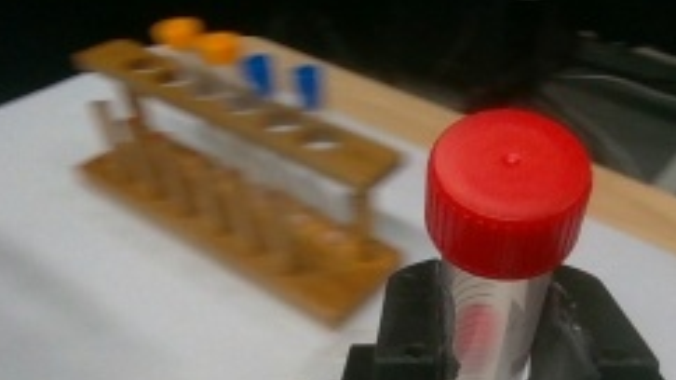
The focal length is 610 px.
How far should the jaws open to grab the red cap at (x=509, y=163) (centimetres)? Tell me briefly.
The red cap at (x=509, y=163) is approximately 1.6 cm in width.
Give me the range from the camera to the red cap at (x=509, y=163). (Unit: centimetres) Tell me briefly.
The depth of the red cap at (x=509, y=163) is 6.2 cm.
